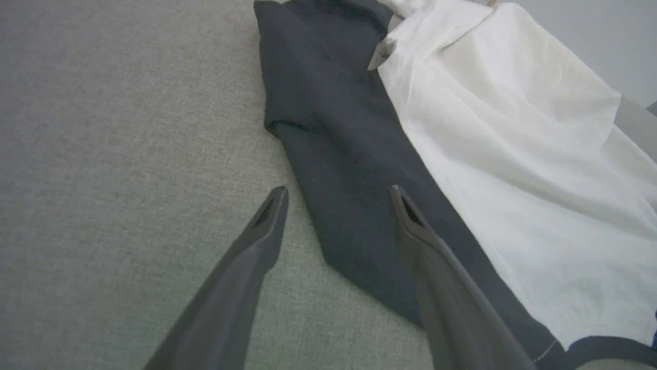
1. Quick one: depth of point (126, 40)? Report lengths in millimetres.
Approximately 159 mm.
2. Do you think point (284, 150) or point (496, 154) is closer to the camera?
Point (284, 150).
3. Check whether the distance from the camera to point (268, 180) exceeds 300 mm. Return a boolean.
False
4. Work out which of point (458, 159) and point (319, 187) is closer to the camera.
Point (319, 187).
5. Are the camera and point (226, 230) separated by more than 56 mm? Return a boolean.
True
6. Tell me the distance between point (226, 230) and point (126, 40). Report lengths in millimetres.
Approximately 146 mm.
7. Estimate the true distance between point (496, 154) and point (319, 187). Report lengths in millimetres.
Approximately 144 mm.
